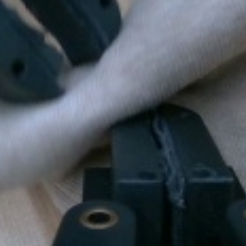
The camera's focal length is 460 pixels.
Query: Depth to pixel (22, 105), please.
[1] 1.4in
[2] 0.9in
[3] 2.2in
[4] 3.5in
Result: 4
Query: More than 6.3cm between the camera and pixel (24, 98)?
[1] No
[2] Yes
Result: 2
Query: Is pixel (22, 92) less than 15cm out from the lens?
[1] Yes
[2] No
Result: 1
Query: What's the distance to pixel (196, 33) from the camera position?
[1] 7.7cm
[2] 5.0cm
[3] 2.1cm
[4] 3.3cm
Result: 1
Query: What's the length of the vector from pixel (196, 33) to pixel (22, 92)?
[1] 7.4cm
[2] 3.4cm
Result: 2
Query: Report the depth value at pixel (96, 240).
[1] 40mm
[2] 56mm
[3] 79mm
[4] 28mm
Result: 2
